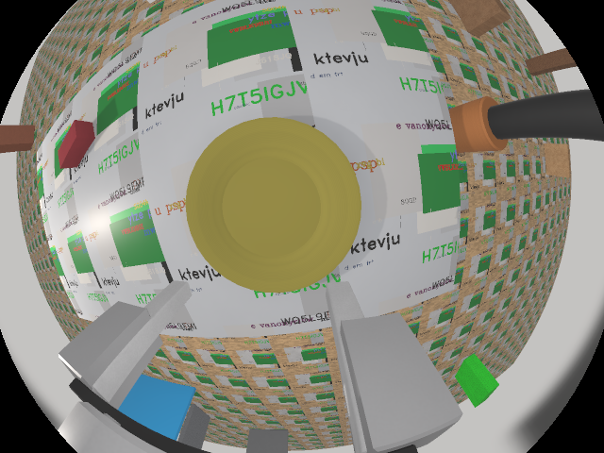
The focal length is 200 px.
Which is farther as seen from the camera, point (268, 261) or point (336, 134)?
point (268, 261)

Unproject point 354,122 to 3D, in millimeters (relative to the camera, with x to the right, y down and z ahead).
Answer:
(59, -117, 197)

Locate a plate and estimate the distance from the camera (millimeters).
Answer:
(273, 205), 215 millimeters

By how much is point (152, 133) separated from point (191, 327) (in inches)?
11.84

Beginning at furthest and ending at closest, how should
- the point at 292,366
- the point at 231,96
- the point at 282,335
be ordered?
the point at 292,366 > the point at 282,335 > the point at 231,96

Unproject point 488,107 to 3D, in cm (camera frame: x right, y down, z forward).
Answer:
(28.4, -18.2, 16.5)

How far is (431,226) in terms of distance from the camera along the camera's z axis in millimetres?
229

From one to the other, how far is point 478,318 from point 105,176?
2309 millimetres

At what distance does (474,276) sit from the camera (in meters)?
1.024

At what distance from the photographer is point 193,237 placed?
0.684 feet

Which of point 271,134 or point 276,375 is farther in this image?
point 276,375

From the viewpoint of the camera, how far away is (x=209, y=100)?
0.186 metres

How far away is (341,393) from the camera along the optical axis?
1.275 m

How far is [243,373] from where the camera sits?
46.30 inches

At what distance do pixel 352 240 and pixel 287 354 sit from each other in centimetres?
123.1

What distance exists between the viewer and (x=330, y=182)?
0.668ft

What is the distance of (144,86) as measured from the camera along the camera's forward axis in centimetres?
17.0

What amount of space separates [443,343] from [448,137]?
1.786m
